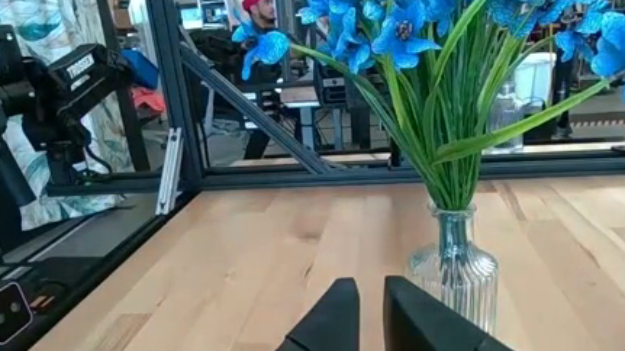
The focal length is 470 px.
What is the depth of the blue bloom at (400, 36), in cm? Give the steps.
True size ≈ 2.9 cm
Endpoints: (391, 14), (413, 66)
Size in pixels = √((413 - 391)² + (66 - 14)²) = 56 px
Distance = focal length × true size / size in pixels = 470 × 2.9 / 56 = 24.3 cm
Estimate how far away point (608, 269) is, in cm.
43.6
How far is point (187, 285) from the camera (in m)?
0.470
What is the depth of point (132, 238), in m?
0.590
